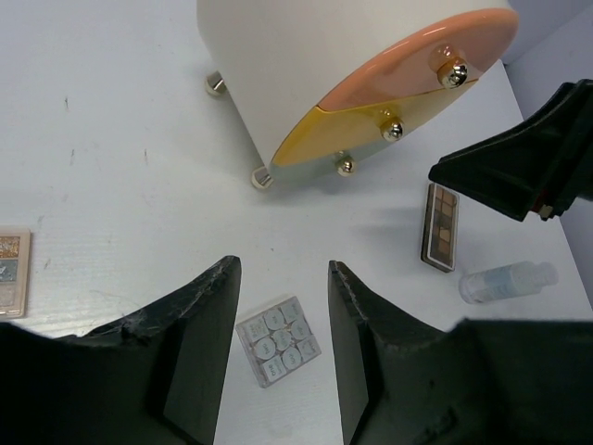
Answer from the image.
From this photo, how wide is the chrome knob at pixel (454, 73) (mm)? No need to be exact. Maybe 22 mm.
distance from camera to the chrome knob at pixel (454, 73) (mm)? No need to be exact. Close to 266 mm.
